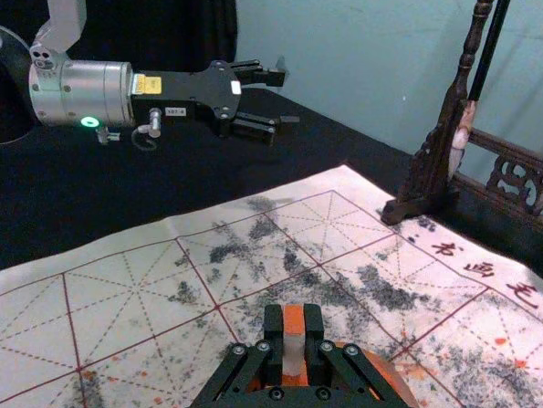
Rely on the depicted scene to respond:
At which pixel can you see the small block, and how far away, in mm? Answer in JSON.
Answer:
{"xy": [295, 321], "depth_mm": 149}

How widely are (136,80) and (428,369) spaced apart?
12.76 inches

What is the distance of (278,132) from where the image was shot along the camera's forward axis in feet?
1.055

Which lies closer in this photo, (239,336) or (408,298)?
(239,336)

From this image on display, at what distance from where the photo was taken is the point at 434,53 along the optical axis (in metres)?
0.458

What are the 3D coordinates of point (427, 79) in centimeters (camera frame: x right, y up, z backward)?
(21.0, 16.7, -47.7)

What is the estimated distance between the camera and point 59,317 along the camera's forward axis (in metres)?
0.270

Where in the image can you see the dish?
[389,379]

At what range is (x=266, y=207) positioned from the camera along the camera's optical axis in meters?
0.401

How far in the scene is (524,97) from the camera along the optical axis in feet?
1.250

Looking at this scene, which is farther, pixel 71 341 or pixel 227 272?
pixel 227 272

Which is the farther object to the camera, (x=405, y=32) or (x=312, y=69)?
(x=312, y=69)

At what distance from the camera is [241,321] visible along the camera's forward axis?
0.875 feet

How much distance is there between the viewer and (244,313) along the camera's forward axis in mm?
273

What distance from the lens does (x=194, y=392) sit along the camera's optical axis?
0.223 meters

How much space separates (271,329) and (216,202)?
278 millimetres

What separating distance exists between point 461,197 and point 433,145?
0.107 m

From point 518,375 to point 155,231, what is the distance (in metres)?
0.316

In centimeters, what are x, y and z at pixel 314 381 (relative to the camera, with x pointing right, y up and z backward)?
(1.6, -6.7, -13.6)
